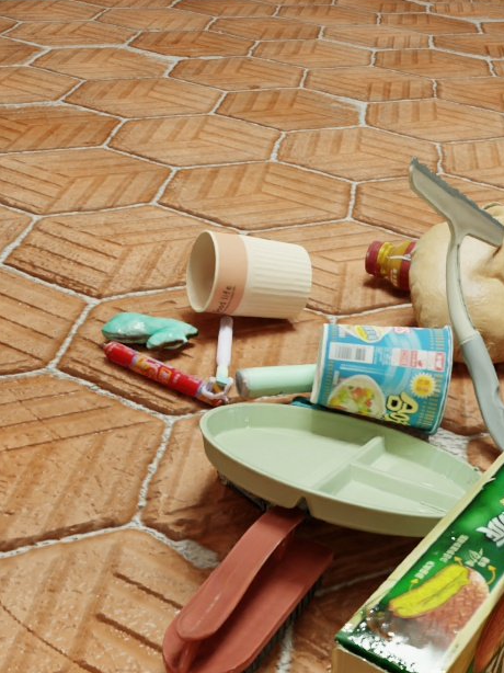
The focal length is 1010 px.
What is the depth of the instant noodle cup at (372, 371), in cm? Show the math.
Opposite edges: (314, 378), (450, 378)
Real size parallel to the image plane ~ 11.8 cm
Size in pixels = 450 - 314 = 136 px
Distance = focal length * real size / size in pixels = 1010 * 11.8 / 136 = 87.6 cm
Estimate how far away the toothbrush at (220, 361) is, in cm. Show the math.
Opposite edges: (231, 317), (217, 395)
Real size parallel to the image plane ~ 7.5 cm
Size in pixels = sqrt((231 - 217)**2 + (395 - 317)**2) = 79 px
Distance = focal length * real size / size in pixels = 1010 * 7.5 / 79 = 95.9 cm
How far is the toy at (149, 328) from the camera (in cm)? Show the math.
Opposite edges: (105, 323), (190, 337)
Real size parallel to the image plane ~ 8.4 cm
Size in pixels = sqrt((190 - 105)**2 + (337 - 323)**2) = 86 px
Distance = focal length * real size / size in pixels = 1010 * 8.4 / 86 = 98.7 cm
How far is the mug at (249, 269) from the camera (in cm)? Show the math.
Opposite edges: (186, 271), (311, 285)
Real size parallel to the image plane ~ 13.0 cm
Size in pixels = sqrt((311 - 186)**2 + (285 - 271)**2) = 126 px
Distance = focal length * real size / size in pixels = 1010 * 13.0 / 126 = 104.2 cm
